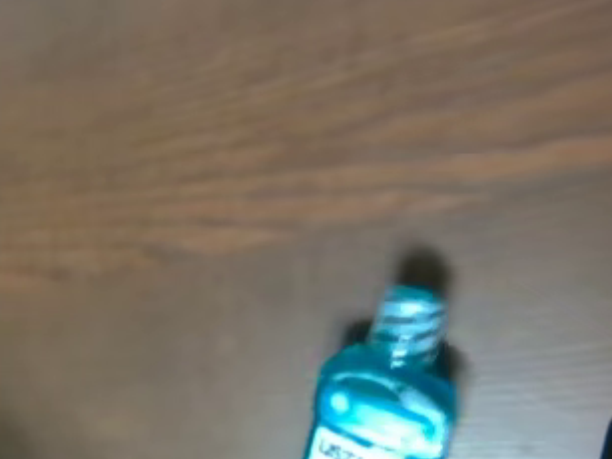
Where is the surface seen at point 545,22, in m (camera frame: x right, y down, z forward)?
(0.115, -0.100, 0.327)

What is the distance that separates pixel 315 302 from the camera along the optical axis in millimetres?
369

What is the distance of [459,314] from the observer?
1.121 feet

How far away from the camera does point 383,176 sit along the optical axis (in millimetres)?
355

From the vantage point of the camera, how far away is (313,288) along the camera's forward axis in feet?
1.209

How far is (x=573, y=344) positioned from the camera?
32.4 centimetres

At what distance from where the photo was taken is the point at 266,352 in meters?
0.379

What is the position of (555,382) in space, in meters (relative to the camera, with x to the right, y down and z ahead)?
(0.122, 0.076, 0.327)

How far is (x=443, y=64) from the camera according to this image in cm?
34.3

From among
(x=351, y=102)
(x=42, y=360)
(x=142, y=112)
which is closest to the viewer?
(x=351, y=102)

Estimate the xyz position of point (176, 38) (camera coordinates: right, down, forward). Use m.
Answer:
(-0.080, -0.117, 0.397)

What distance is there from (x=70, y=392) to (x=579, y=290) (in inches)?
12.71

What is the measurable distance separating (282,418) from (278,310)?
6.4 cm

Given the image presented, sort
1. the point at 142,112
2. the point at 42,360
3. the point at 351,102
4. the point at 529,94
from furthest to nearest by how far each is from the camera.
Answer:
the point at 42,360
the point at 142,112
the point at 351,102
the point at 529,94

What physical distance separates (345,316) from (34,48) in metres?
0.280

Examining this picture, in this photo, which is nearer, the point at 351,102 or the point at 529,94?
the point at 529,94

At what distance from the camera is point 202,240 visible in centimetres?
39.3

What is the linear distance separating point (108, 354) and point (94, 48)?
20.1 centimetres

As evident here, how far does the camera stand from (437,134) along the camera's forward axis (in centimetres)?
34.5

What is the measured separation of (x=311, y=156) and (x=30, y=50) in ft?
0.724

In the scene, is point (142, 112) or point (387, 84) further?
point (142, 112)

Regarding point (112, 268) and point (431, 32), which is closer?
point (431, 32)

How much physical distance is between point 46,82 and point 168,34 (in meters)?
0.100
